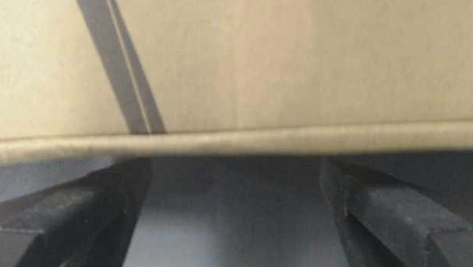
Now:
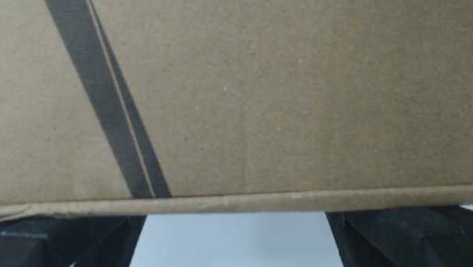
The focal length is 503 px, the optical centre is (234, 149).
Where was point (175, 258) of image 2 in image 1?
out of view
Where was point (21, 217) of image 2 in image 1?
moved
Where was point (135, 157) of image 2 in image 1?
moved
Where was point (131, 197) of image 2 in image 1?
moved
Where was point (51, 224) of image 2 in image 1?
on the gripper
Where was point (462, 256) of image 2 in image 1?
on the gripper
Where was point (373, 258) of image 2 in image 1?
on the gripper
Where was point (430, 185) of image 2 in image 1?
moved
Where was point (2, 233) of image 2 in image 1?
on the gripper
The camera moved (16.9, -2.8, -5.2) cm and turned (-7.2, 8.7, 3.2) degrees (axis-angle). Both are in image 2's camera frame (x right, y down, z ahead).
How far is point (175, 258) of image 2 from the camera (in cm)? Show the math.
Same point in image 1: out of view, so can't triangulate
Depth by eye ≈ 26.8 cm
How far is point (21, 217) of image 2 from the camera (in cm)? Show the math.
Same point in image 1: it moved, so can't triangulate
Depth by eye ≈ 9.5 cm
